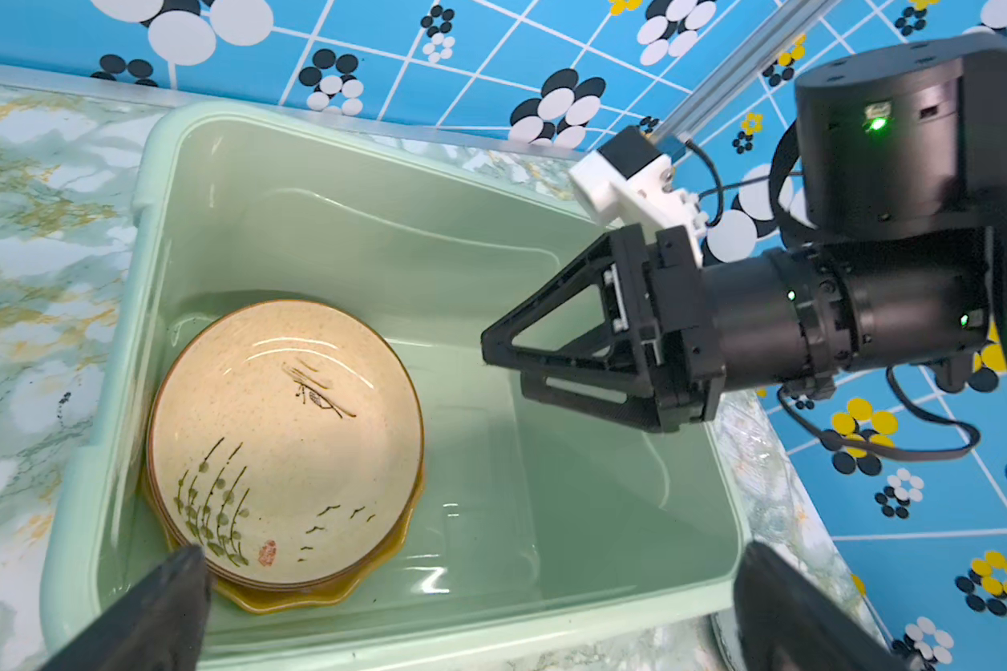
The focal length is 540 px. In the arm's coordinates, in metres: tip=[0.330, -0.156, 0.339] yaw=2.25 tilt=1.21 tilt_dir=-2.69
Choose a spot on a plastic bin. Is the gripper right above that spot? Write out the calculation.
Plastic bin: pixel (577, 531)
Where the gripper would land: (264, 648)
Error right in the picture ≈ 0.266 m
Error up in the picture ≈ 0.099 m
Picture right, in the arm's axes = (cos(yaw), sin(yaw)) = (cos(2.25), sin(2.25)) = (-0.628, 0.778)
Picture up, in the arm's axes = (-sin(yaw), cos(yaw)) = (-0.778, -0.628)
Move = error right × picture right + error up × picture up = 0.266 × (-0.628, 0.778) + 0.099 × (-0.778, -0.628) = (-0.244, 0.145) m
Target = tip + move = (0.330, -0.156) + (-0.244, 0.145) = (0.086, -0.011) m
Distance to move = √((-0.244)² + 0.145²) = 0.284 m
Lined up (within 0.02 m)? 0.284 ≥ 0.02, so no
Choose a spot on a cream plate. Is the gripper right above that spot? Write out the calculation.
Cream plate: pixel (289, 434)
Where the gripper would land: (264, 648)
Error right in the picture ≈ 0.027 m
Error up in the picture ≈ 0.132 m
Picture right, in the arm's axes = (cos(yaw), sin(yaw)) = (cos(2.25), sin(2.25)) = (-0.628, 0.778)
Picture up, in the arm's axes = (-sin(yaw), cos(yaw)) = (-0.778, -0.628)
Move = error right × picture right + error up × picture up = 0.027 × (-0.628, 0.778) + 0.132 × (-0.778, -0.628) = (-0.120, -0.062) m
Target = tip + move = (0.330, -0.156) + (-0.120, -0.062) = (0.210, -0.218) m
Distance to move = √((-0.120)² + (-0.062)²) = 0.135 m
Lined up (within 0.02 m)? 0.135 ≥ 0.02, so no
